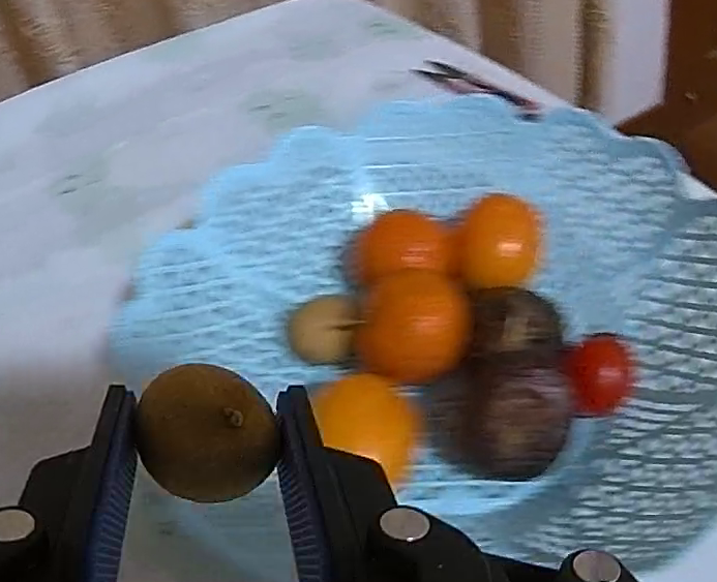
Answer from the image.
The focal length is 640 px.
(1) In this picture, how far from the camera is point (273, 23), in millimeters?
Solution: 497
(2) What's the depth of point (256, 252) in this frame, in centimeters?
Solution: 25.3
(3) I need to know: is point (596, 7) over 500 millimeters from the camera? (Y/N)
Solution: Y
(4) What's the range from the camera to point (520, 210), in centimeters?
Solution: 24.3
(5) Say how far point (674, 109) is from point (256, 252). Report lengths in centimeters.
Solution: 160.1
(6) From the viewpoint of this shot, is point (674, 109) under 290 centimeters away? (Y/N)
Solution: Y
